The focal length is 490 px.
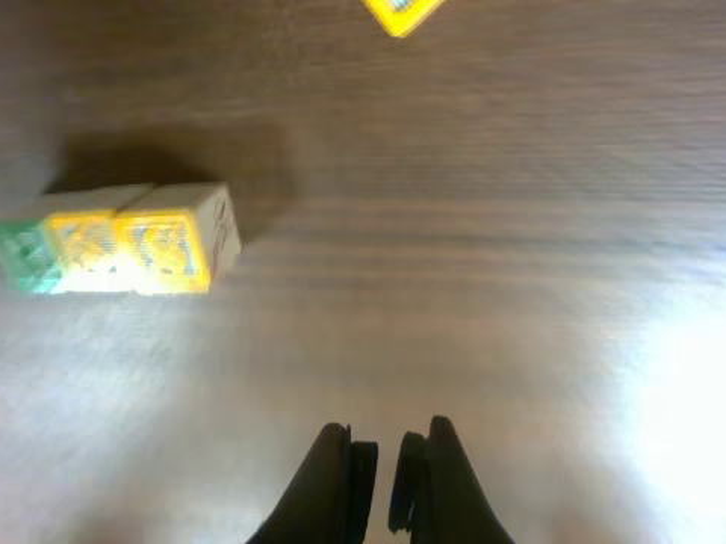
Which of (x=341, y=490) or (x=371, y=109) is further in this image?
(x=371, y=109)

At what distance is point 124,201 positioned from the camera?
0.534 ft

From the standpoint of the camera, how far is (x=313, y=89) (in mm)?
152

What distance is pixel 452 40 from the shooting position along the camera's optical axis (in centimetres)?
14.0

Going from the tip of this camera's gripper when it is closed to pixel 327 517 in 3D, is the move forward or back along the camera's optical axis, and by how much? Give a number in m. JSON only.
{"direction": "back", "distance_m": 0.037}

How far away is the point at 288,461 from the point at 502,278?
14.9 centimetres

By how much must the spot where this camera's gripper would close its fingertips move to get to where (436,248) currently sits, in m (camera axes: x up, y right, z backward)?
(0.043, 0.028, -0.079)

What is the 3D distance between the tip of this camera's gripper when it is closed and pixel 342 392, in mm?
124

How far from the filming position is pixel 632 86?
0.453 ft

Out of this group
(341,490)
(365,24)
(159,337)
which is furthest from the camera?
(159,337)

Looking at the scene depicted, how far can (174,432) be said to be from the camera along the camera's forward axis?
0.834ft

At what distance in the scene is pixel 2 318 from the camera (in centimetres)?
23.2

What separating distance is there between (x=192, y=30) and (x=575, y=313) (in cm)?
15.9

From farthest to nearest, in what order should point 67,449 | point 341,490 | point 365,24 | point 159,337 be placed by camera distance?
1. point 67,449
2. point 159,337
3. point 365,24
4. point 341,490

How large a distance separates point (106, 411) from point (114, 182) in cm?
13.7

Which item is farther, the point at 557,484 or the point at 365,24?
the point at 557,484

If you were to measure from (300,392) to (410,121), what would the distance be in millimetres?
130

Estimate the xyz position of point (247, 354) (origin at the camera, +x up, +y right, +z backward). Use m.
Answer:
(-0.036, -0.051, -0.216)

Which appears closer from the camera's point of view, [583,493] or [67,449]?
[583,493]

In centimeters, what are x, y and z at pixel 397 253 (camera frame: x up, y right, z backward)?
(0.7, 1.2, -17.7)

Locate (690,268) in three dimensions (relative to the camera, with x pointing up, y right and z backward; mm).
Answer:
(1, 107, -161)

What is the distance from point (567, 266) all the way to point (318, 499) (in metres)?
0.133

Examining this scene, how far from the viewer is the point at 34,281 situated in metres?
0.172

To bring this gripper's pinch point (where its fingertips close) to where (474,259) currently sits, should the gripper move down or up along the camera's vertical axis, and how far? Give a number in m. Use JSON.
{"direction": "up", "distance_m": 0.039}

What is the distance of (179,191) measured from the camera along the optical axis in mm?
171

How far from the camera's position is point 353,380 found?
21.3 centimetres

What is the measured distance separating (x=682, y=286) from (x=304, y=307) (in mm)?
135
